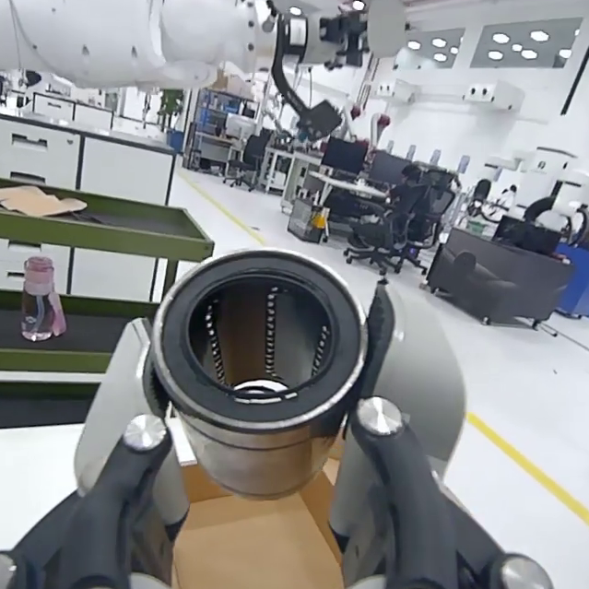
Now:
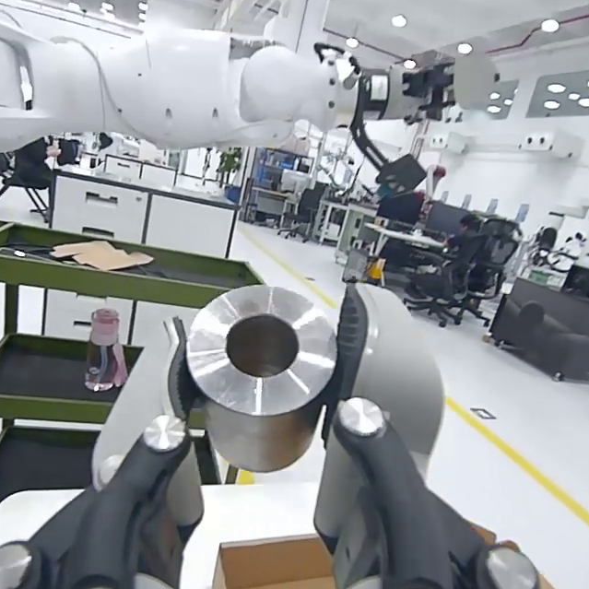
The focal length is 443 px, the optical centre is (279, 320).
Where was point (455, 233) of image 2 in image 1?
[397, 183]
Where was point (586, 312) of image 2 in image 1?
[513, 260]
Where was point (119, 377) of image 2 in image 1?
[57, 328]
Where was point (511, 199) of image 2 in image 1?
[452, 150]
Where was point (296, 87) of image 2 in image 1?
[215, 27]
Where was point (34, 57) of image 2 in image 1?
out of view
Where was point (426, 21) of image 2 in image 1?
out of view
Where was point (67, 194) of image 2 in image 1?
out of view
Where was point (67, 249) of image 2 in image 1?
out of view
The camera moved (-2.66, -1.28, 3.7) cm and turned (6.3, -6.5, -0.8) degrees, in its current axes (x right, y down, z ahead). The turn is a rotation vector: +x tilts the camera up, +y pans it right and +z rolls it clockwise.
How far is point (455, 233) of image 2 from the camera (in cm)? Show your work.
In image 1: (397, 183)
Lens distortion: small
Corrected for the turn = (397, 183) rotated by (-6.3, 6.5, 0.8) degrees = (450, 233)
Parallax in x = 450 - 455 = -5 px, too small to triangulate
Estimated depth ≈ 459.4 cm
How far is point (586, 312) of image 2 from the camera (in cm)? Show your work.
In image 1: (513, 260)
Lens distortion: too large to triangulate
Estimated depth ≈ 320.6 cm
